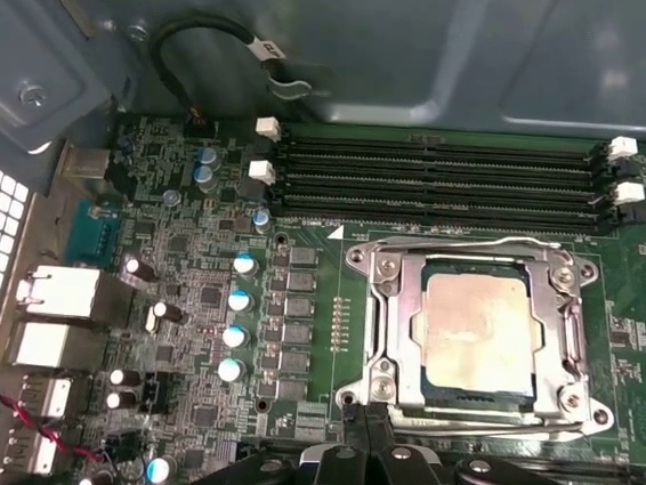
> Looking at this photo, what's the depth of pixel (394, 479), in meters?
0.096
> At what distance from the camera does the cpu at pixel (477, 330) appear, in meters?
0.168
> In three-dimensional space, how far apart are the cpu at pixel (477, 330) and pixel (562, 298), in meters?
0.039
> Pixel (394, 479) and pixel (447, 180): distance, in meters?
0.131
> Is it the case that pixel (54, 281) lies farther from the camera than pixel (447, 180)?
no
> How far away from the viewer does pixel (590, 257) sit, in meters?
0.183
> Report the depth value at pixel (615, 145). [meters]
0.180
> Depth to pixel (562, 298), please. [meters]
0.175
